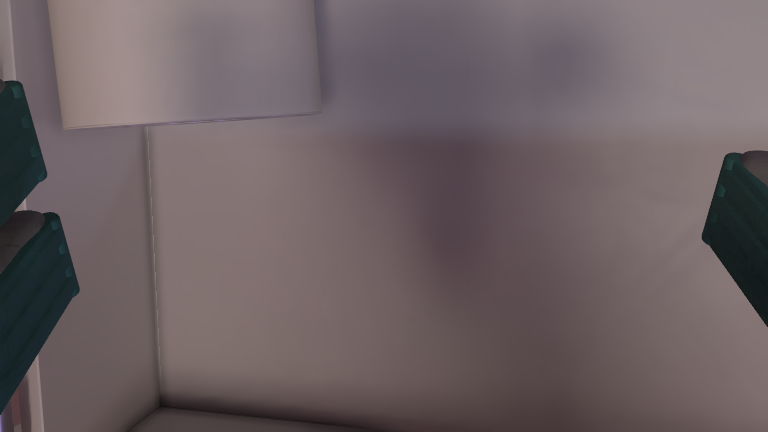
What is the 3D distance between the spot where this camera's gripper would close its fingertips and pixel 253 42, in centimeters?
16.2

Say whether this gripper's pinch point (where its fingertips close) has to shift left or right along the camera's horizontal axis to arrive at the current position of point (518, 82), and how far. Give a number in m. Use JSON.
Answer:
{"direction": "right", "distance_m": 0.063}

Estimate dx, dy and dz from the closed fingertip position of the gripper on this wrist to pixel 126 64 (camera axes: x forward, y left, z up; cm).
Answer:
(13.2, 9.4, 5.1)

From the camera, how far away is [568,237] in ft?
1.128

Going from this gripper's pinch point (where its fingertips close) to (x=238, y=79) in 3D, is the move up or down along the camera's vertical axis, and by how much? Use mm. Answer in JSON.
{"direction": "up", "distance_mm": 47}

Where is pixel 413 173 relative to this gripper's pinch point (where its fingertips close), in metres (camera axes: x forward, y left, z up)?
(0.225, -0.015, 0.017)

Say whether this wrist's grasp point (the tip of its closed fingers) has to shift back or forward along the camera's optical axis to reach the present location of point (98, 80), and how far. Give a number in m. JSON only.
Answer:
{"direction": "forward", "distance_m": 0.137}

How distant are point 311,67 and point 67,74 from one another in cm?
9.6

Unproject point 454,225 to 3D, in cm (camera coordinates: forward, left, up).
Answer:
(35.6, -3.5, -0.5)

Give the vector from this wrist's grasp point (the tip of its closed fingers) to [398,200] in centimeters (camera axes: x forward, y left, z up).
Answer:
(22.9, -0.7, 0.4)

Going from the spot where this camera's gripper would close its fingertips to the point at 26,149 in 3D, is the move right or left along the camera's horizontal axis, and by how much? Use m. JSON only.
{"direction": "left", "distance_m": 0.060}

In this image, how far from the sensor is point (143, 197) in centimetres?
39.0

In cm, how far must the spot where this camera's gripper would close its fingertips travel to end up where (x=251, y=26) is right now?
16.4

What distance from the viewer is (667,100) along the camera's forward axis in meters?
0.324

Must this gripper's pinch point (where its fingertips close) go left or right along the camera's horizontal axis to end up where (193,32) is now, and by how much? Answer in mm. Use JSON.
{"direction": "left", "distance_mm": 70}

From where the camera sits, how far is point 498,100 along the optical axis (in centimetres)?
34.2

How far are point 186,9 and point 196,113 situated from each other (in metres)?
0.038

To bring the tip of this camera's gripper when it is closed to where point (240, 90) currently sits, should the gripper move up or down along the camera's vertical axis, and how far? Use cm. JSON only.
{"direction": "up", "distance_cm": 4.3}

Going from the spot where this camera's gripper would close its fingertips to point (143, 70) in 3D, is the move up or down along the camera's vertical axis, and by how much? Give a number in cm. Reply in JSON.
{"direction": "up", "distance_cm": 4.9}

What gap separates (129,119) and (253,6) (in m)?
0.063
